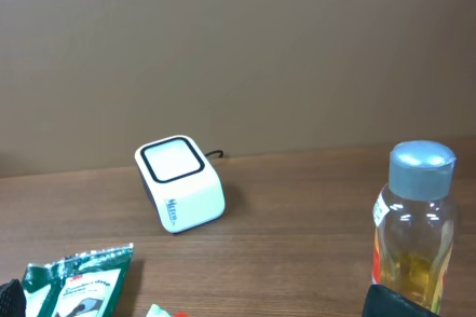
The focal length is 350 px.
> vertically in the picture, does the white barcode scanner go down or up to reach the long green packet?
Down.
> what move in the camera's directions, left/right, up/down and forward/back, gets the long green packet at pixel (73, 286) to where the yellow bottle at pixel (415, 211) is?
Right 251 millimetres, up 93 millimetres, back 154 millimetres.
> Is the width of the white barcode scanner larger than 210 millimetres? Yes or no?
No.
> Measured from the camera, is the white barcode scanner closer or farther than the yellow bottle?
Farther.
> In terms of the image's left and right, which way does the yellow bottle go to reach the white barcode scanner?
Left.
